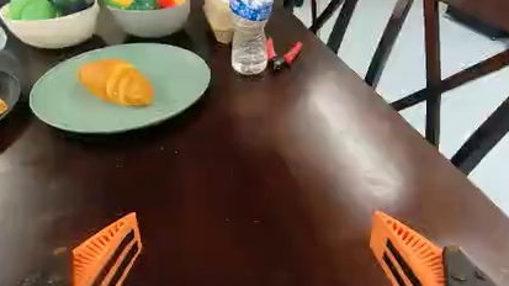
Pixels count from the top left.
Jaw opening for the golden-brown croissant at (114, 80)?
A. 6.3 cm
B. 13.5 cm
A
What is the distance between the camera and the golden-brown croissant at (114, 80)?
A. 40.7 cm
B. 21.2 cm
A
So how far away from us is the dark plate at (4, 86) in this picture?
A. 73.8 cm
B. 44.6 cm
B
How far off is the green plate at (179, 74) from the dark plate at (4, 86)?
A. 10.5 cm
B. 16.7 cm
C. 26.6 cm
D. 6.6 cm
C
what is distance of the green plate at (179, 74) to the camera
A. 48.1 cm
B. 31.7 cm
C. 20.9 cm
A
